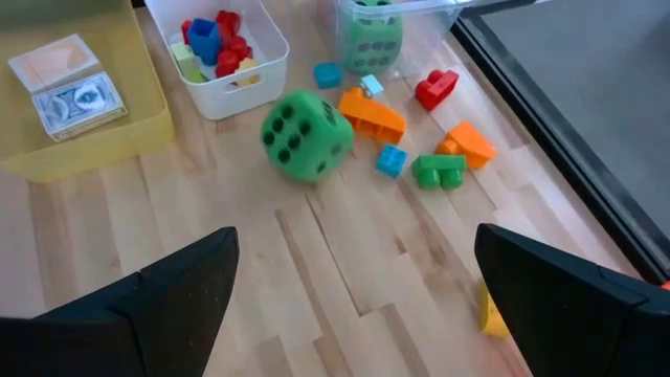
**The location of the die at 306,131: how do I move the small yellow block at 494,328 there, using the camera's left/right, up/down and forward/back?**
20.7 cm to the left / 21.5 cm up / 0.8 cm back

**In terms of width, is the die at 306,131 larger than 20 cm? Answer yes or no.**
No

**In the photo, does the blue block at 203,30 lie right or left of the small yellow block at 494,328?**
Left

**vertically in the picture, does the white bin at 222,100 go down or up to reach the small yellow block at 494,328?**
Down

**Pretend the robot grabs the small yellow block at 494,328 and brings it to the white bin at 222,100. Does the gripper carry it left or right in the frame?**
Left

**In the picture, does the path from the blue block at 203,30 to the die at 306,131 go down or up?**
Down

